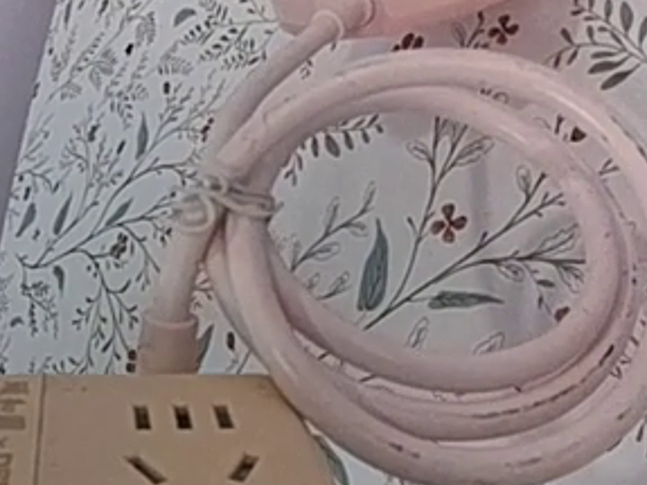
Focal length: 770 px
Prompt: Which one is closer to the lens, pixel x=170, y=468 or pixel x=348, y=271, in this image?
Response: pixel x=170, y=468

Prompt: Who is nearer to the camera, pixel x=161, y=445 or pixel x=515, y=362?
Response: pixel x=161, y=445

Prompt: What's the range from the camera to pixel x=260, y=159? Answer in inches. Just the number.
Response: 5.5

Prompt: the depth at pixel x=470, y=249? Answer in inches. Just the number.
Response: 10.4

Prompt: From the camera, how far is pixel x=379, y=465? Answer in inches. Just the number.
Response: 4.8

